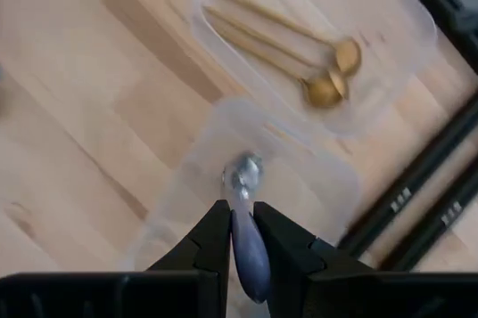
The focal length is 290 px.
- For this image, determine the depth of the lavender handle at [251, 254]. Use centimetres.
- Maybe 8.0 cm.
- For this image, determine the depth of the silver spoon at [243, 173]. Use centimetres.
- Maybe 29.4 cm.
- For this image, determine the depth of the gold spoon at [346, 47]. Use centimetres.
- Maybe 30.5 cm.
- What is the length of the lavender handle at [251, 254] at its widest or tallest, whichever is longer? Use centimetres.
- Approximately 3.3 cm.
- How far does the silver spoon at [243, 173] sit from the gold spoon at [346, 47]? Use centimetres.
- That's roughly 17.3 cm.
